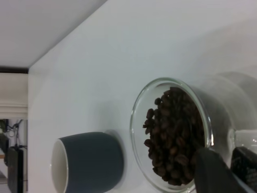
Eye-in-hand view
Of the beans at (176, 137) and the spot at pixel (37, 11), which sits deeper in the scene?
The spot at pixel (37, 11) is the more distant one.
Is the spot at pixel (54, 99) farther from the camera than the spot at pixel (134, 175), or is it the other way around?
The spot at pixel (54, 99) is more distant.
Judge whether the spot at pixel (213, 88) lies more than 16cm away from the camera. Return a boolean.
True
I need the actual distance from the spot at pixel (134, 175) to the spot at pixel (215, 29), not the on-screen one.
Around 22.4cm.
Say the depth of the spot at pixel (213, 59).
Close to 24.5cm.
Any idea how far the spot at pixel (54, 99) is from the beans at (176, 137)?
I get 52.4cm.
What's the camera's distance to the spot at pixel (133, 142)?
Somewhere near 23.8cm.
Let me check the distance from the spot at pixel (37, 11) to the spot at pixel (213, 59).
About 37.1cm apart.
